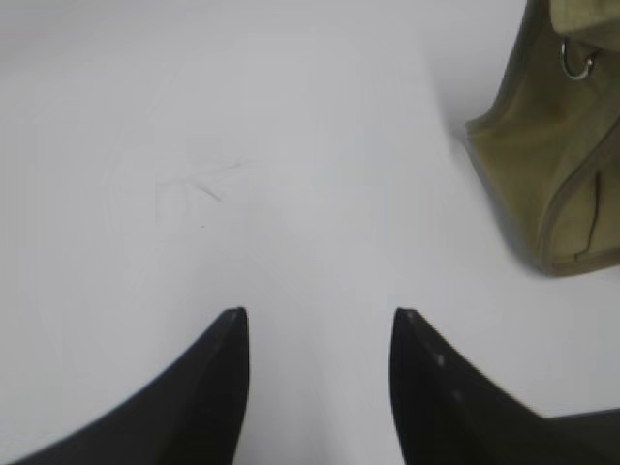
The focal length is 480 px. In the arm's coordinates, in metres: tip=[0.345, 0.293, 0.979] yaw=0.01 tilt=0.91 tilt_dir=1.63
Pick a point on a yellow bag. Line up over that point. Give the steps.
Yellow bag: pixel (552, 165)
Spot straight below the gripper: (338, 450)
Error right in the picture: about 0.158 m
Error up in the picture: about 0.177 m
Picture right, in the arm's axes = (cos(yaw), sin(yaw)) = (cos(0.01), sin(0.01)) = (1.000, 0.010)
Picture up, in the arm's axes = (-sin(yaw), cos(yaw)) = (-0.010, 1.000)
Move = error right * picture right + error up * picture up = 0.158 * (1.000, 0.010) + 0.177 * (-0.010, 1.000) = (0.156, 0.179) m
Target = tip + move = (0.345, 0.293) + (0.156, 0.179) = (0.501, 0.472) m
Distance to move = sqrt(0.156^2 + 0.179^2) = 0.237 m
Already lined up (within 0.02 m)? 0.237 >= 0.02, so no
